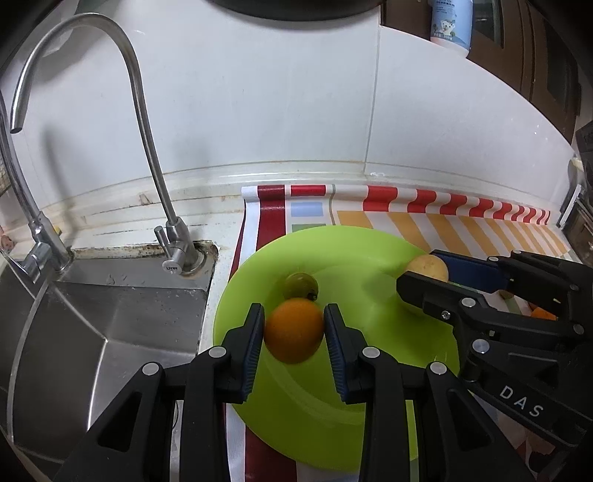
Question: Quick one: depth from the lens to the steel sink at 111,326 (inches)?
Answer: The camera is 7.3 in from the steel sink at 111,326.

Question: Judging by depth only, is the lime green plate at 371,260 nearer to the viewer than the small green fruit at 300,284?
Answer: nope

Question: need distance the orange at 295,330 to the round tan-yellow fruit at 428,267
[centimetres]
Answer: Estimated: 9.7 cm.

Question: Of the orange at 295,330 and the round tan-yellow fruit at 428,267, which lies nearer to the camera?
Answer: The orange is closest.

